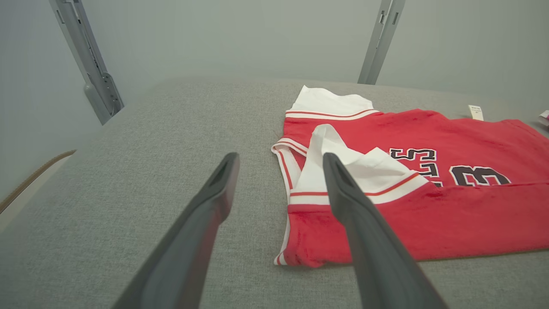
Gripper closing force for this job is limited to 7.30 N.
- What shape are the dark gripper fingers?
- They are long and narrow, with blunt tips.
- Distance of the garment seen at x=429, y=215 from the lens?
- 212 millimetres
- How much distance separates the camera from point x=166, y=253?
- 59 millimetres
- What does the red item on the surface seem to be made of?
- It seems to be made of soft fabric.
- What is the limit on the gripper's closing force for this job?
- 7.30 N
- camera-to-point x=53, y=199 minus camera-to-point x=184, y=224?
- 153 millimetres
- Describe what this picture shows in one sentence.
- A red garment with white trim and dark lettering lies partly folded on a grey surface, with two dark gripper fingers reaching in from the bottom of the view.
